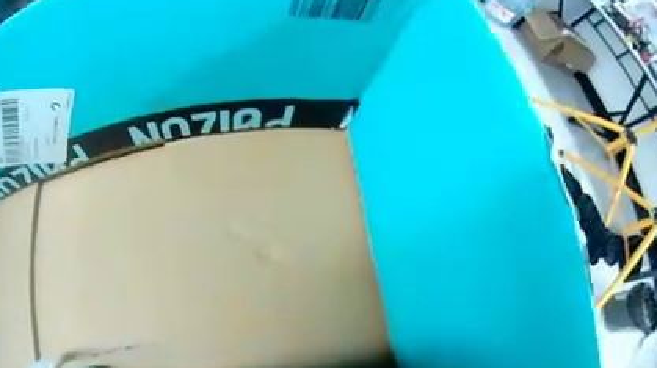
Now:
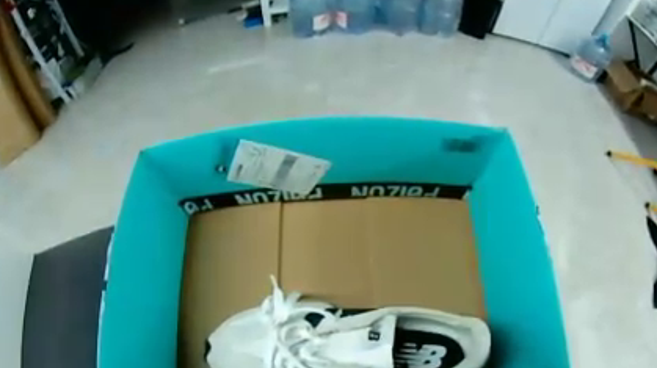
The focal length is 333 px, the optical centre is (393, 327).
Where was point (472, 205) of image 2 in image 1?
[360, 141]
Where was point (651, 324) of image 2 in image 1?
hidden
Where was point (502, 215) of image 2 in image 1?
[430, 147]
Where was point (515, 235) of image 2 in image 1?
[467, 194]
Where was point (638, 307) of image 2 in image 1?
hidden
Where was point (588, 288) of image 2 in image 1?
hidden
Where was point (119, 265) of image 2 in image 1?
out of view
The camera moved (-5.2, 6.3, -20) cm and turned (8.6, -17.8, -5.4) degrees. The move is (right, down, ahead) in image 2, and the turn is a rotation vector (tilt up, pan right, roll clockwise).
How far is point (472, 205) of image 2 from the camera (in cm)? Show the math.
Match in image 1: (360, 141)
Lens distortion: too large to triangulate
Depth by eye ≈ 41.5 cm
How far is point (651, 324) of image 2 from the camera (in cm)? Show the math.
Match in image 1: hidden, so can't triangulate
Depth by eye ≈ 134.0 cm
